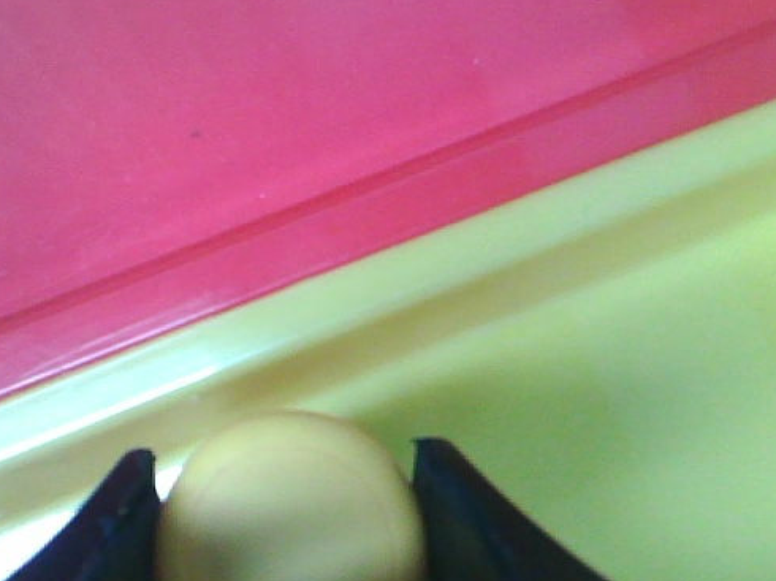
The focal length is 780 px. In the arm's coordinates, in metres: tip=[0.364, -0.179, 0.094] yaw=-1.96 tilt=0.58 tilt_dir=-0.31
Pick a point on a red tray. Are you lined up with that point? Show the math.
Red tray: pixel (173, 124)
Where the gripper would land: (300, 507)
Gap right in the picture ~ -0.035 m
Gap up in the picture ~ 0.097 m
Picture right, in the arm's axes = (cos(yaw), sin(yaw)) = (cos(-1.96), sin(-1.96)) = (-0.379, -0.925)
Picture up, in the arm's axes = (-sin(yaw), cos(yaw)) = (0.925, -0.379)
Move = gap right * picture right + gap up * picture up = -0.035 * (-0.379, -0.925) + 0.097 * (0.925, -0.379) = (0.103, -0.004) m
Target = tip + move = (0.364, -0.179) + (0.103, -0.004) = (0.467, -0.183) m
Length of the move = sqrt(0.103**2 + (-0.004)**2) = 0.103 m
Lined up (within 0.02 m)? 0.103 >= 0.02, so no
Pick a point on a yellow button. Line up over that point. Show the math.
Yellow button: pixel (290, 550)
Where the gripper would land: (300, 507)
Gap right in the picture ~ 0.000 m
Gap up in the picture ~ -0.004 m
Picture right, in the arm's axes = (cos(yaw), sin(yaw)) = (cos(-1.96), sin(-1.96)) = (-0.379, -0.925)
Picture up, in the arm's axes = (-sin(yaw), cos(yaw)) = (0.925, -0.379)
Move = gap right * picture right + gap up * picture up = 0.000 * (-0.379, -0.925) + (-0.004) * (0.925, -0.379) = (-0.004, 0.002) m
Target = tip + move = (0.364, -0.179) + (-0.004, 0.002) = (0.360, -0.177) m
Length of the move = sqrt((-0.004)**2 + 0.002**2) = 0.004 m
Lined up to begin with (within 0.02 m)? 0.004 < 0.02, so yes
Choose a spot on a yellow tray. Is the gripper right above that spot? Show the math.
Yellow tray: pixel (604, 360)
Where the gripper would land: (300, 507)
Gap right in the picture ~ 0.072 m
Gap up in the picture ~ 0.031 m
Picture right, in the arm's axes = (cos(yaw), sin(yaw)) = (cos(-1.96), sin(-1.96)) = (-0.379, -0.925)
Picture up, in the arm's axes = (-sin(yaw), cos(yaw)) = (0.925, -0.379)
Move = gap right * picture right + gap up * picture up = 0.072 * (-0.379, -0.925) + 0.031 * (0.925, -0.379) = (0.001, -0.078) m
Target = tip + move = (0.364, -0.179) + (0.001, -0.078) = (0.365, -0.257) m
Length of the move = sqrt(0.001**2 + (-0.078)**2) = 0.078 m
Lined up (within 0.02 m)? 0.078 >= 0.02, so no
